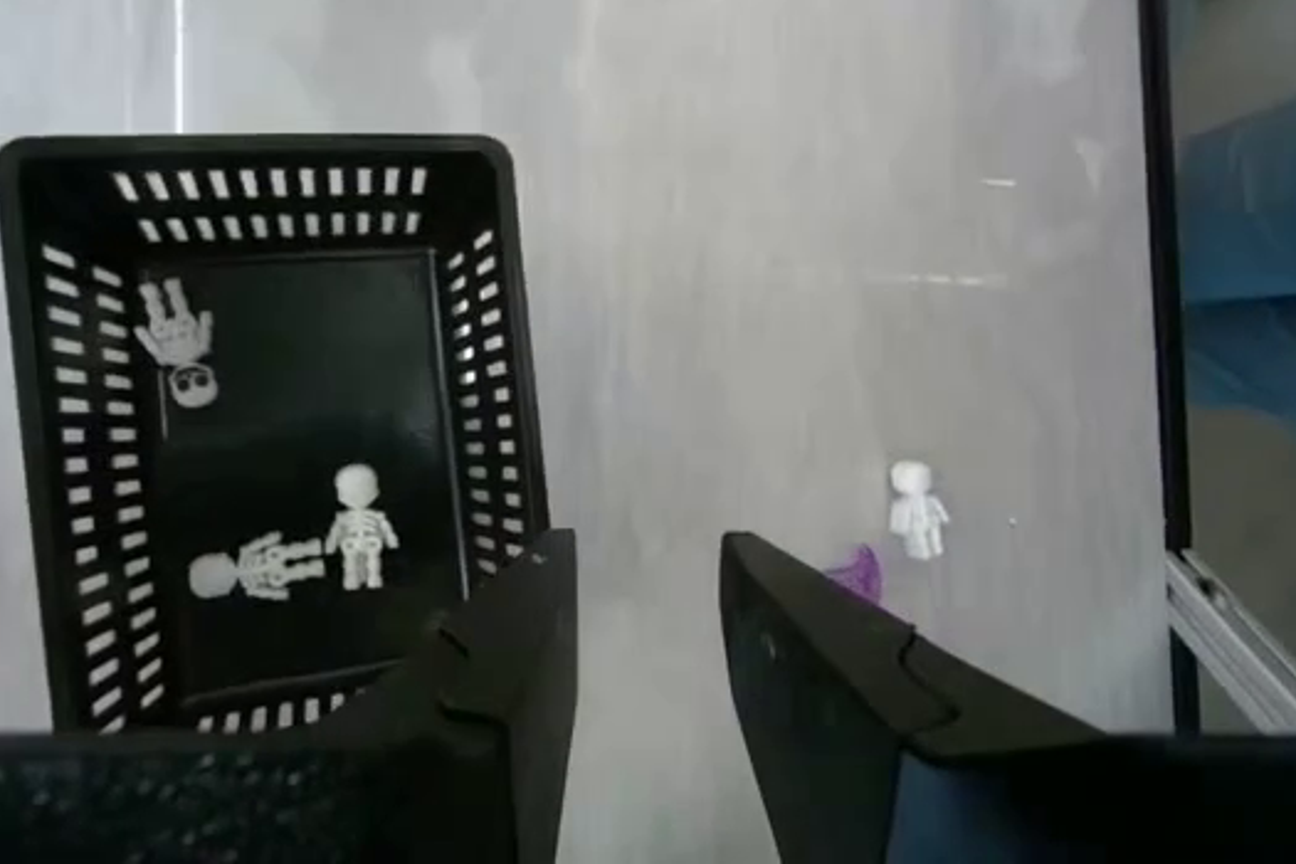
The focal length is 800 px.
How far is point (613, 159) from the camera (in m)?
0.263
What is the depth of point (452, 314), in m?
0.234
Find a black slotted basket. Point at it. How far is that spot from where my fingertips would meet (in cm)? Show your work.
Where the fingertips would meet: pixel (654, 566), depth ≈ 11.0 cm
Black slotted basket: pixel (55, 445), depth ≈ 17.1 cm
Forward = object depth − fingertip depth = 17.1 − 11.0 = 6.1 cm
Right of the fingertips ≈ -12.3 cm
Down from the fingertips ≈ -1.5 cm
Total distance = √(forward² + right² + down²) = √(6.1² + (-12.3)² + (-1.5)²) = 13.8 cm
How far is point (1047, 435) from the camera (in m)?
0.313
